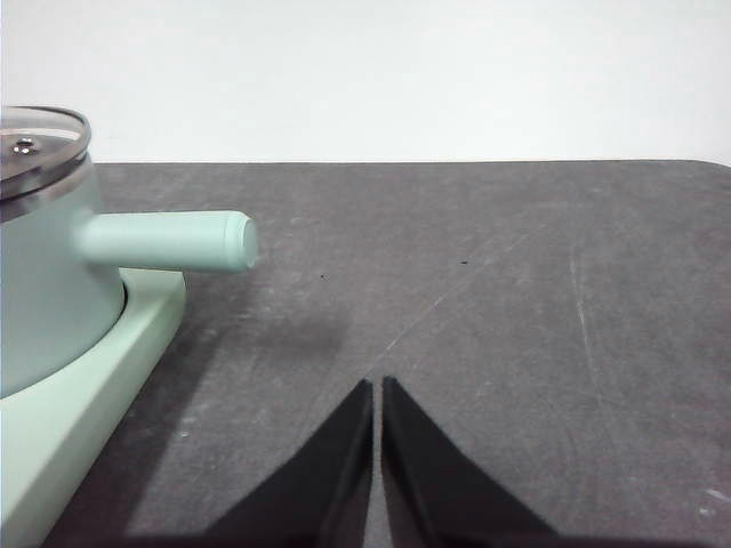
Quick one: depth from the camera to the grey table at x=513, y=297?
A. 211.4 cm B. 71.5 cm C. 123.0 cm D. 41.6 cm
D. 41.6 cm
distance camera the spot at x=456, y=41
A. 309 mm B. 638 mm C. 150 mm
B. 638 mm
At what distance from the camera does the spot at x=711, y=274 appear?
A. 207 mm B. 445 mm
B. 445 mm
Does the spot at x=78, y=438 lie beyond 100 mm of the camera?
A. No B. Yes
B. Yes
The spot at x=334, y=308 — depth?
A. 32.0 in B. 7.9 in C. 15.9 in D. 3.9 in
C. 15.9 in
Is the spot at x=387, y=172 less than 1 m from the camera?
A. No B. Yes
B. Yes
